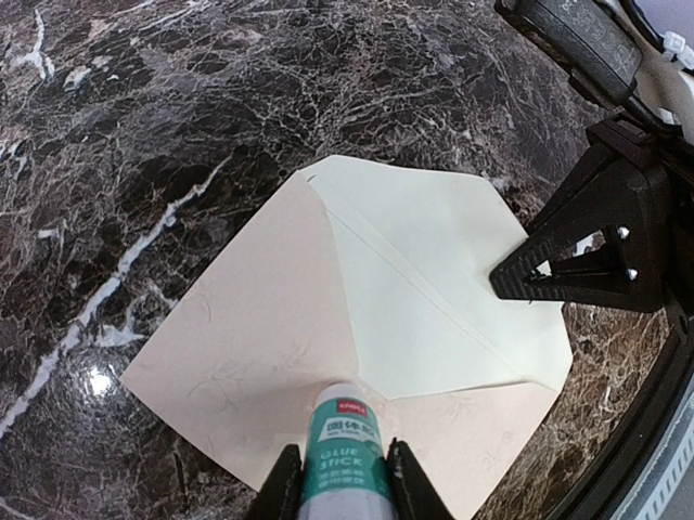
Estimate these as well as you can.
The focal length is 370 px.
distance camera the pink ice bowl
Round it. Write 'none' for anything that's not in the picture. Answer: none
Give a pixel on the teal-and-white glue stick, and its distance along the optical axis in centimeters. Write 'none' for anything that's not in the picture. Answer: (345, 428), 9 cm
